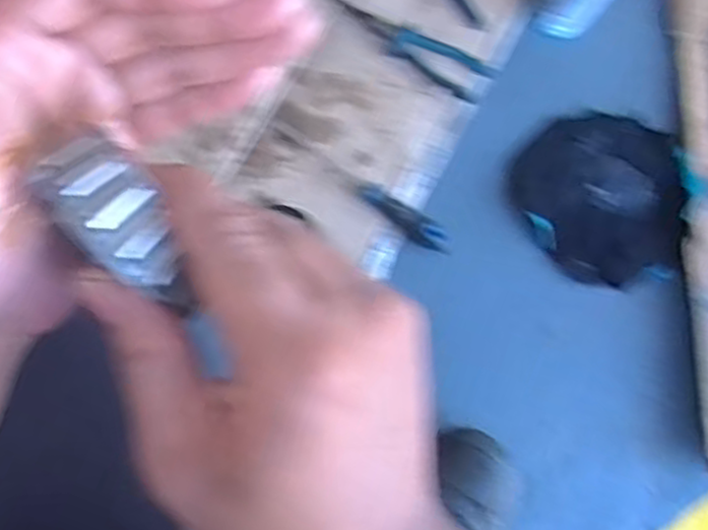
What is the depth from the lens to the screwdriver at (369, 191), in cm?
80.5
